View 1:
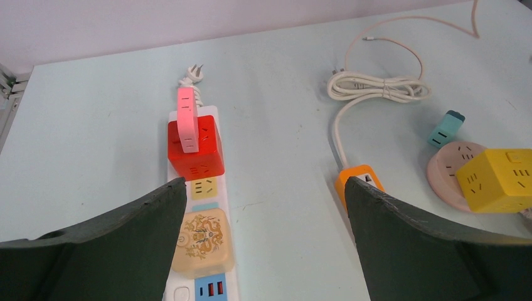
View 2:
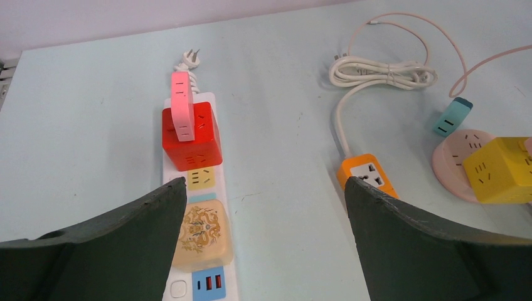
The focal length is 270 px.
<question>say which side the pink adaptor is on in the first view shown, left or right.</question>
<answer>right</answer>
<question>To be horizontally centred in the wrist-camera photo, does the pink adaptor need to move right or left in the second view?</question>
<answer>right</answer>
